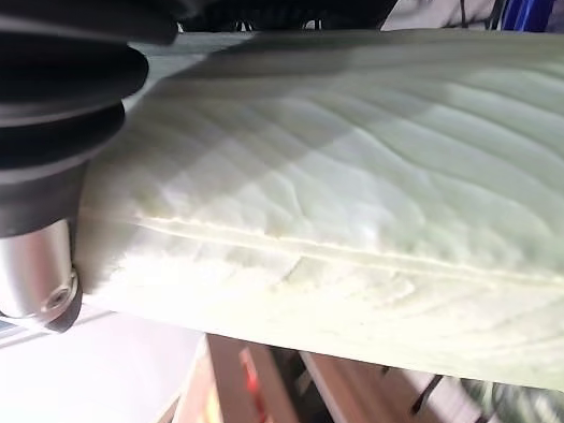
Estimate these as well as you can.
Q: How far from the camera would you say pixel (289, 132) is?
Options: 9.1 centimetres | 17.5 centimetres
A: 9.1 centimetres
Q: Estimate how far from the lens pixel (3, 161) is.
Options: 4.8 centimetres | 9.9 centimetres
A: 4.8 centimetres
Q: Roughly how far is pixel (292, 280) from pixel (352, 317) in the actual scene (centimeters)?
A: 2.3 centimetres.
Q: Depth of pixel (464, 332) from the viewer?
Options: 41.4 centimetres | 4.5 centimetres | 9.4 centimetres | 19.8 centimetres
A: 9.4 centimetres
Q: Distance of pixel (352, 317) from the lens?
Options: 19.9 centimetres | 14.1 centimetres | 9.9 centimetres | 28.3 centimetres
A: 9.9 centimetres
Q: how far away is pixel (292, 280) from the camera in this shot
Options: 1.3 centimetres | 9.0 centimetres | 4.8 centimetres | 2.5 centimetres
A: 9.0 centimetres
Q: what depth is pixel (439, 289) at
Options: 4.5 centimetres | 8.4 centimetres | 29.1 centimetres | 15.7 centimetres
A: 8.4 centimetres
